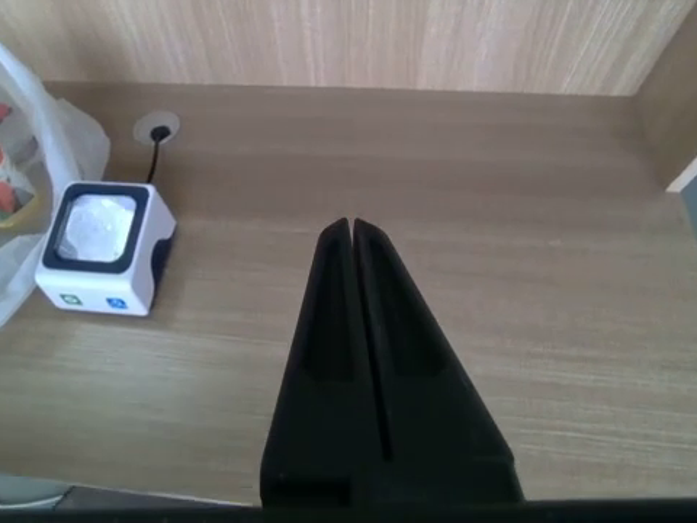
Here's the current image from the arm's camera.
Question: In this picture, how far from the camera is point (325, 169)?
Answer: 54.7 centimeters.

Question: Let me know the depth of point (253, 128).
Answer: About 57.9 centimeters from the camera.

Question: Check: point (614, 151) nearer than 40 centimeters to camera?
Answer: nope

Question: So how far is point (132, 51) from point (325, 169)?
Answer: Estimated: 28.1 centimeters.

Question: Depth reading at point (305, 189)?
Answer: Estimated at 53.1 centimeters.

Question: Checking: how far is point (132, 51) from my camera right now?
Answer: I'd estimate 55.8 centimeters.

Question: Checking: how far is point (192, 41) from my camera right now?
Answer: It's about 54.4 centimeters away.

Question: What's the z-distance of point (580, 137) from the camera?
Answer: Around 58.6 centimeters.

